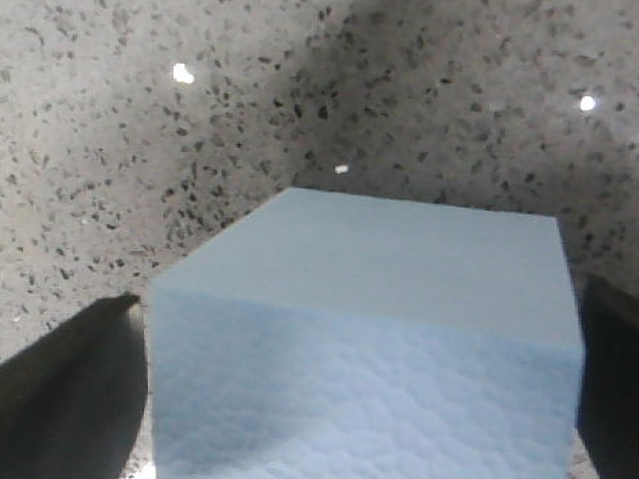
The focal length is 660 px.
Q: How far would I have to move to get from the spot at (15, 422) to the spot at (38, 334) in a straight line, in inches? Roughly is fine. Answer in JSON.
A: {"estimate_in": 5}
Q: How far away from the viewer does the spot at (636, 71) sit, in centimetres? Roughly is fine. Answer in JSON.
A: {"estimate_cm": 12}
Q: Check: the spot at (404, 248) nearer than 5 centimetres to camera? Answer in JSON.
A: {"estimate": false}
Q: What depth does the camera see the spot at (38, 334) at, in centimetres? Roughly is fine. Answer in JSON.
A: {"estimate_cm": 19}
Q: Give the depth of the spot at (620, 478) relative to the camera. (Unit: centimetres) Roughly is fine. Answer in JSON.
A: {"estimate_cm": 9}
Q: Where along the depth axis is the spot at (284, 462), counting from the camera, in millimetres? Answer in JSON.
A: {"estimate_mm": 99}
